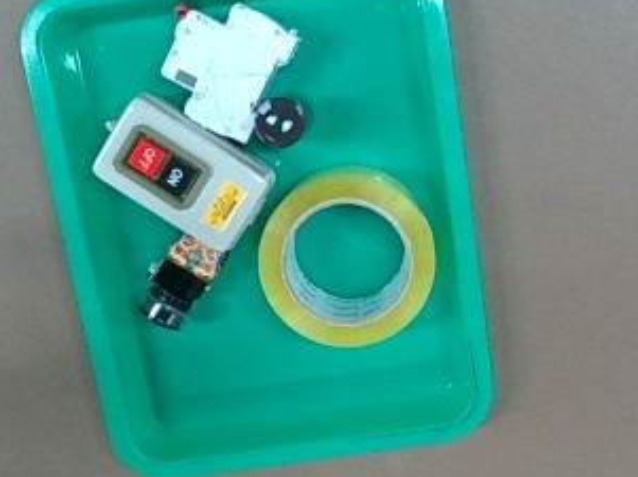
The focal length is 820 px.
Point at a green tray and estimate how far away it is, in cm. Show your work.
Location: (461, 196)
Edges: (63, 241), (470, 181)
Apparent size = sqrt((470 - 63)^2 + (241 - 181)^2) = 411 px
Real size: about 26.4 cm
Distance from the camera = focal length * real size / apparent size = 820 * 26.4 / 411 = 52.7 cm
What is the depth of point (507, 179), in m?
0.554
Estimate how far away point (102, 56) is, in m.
0.533
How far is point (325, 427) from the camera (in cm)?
57.4
